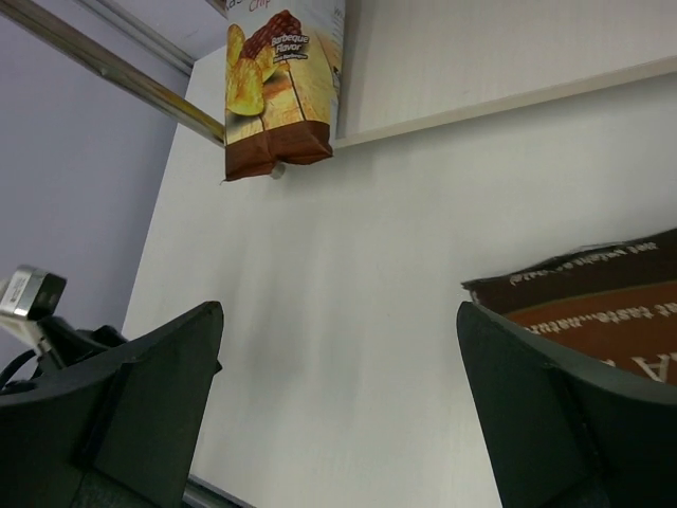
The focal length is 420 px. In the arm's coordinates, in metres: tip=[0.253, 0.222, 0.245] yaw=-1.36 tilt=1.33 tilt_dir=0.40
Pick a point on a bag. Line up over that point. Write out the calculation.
Bag: pixel (286, 42)
Going straight down, the gripper lands at: (523, 373)
Gap right in the picture: about -0.122 m
Gap up in the picture: about 0.297 m
Picture right, in the arm's axes = (cos(yaw), sin(yaw)) = (cos(-1.36), sin(-1.36)) = (0.209, -0.978)
Picture up, in the arm's axes = (-sin(yaw), cos(yaw)) = (0.978, 0.209)
Move = gap right * picture right + gap up * picture up = -0.122 * (0.209, -0.978) + 0.297 * (0.978, 0.209) = (0.265, 0.181) m
Target = tip + move = (0.253, 0.222) + (0.265, 0.181) = (0.518, 0.403) m
Length of the move = sqrt(0.265^2 + 0.181^2) = 0.321 m
Lined up to begin with (within 0.02 m)? 0.321 >= 0.02, so no
